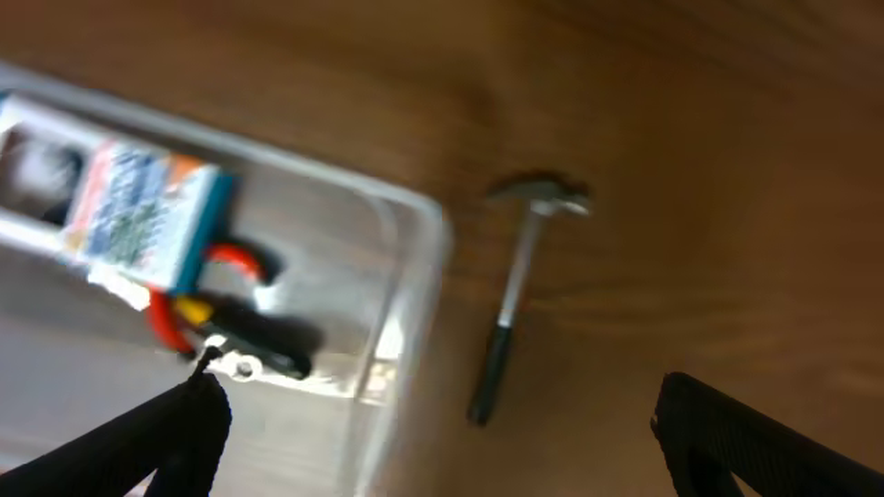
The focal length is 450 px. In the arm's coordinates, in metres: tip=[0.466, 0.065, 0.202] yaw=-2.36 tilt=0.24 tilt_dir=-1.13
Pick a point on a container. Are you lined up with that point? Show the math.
Container: pixel (354, 234)
Where the gripper would land: (413, 236)
Gap right in the picture ≈ -0.039 m
Gap up in the picture ≈ 0.002 m
Picture right, in the arm's axes = (cos(yaw), sin(yaw)) = (cos(-2.36), sin(-2.36)) = (-0.710, -0.704)
Picture up, in the arm's axes = (-sin(yaw), cos(yaw)) = (0.704, -0.710)
Move = gap right · picture right + gap up · picture up = -0.039 · (-0.710, -0.704) + 0.002 · (0.704, -0.710) = (0.029, 0.026) m
Goal = tip + move = (0.466, 0.065) + (0.029, 0.026) = (0.495, 0.091) m
Distance to move = √(0.029² + 0.026²) = 0.039 m
Lined up (within 0.02 m)? 0.039 ≥ 0.02, so no
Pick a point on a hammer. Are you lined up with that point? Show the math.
Hammer: pixel (550, 195)
Where the gripper would land: (413, 236)
Gap right in the picture ≈ 0.088 m
Gap up in the picture ≈ 0.029 m
Picture right, in the arm's axes = (cos(yaw), sin(yaw)) = (cos(-2.36), sin(-2.36)) = (-0.710, -0.704)
Picture up, in the arm's axes = (-sin(yaw), cos(yaw)) = (0.704, -0.710)
Move = gap right · picture right + gap up · picture up = 0.088 · (-0.710, -0.704) + 0.029 · (0.704, -0.710) = (-0.042, -0.083) m
Goal = tip + move = (0.466, 0.065) + (-0.042, -0.083) = (0.424, -0.018) m
Distance to move = √((-0.042)² + (-0.083)²) = 0.093 m
Lined up (within 0.02 m)? 0.093 ≥ 0.02, so no
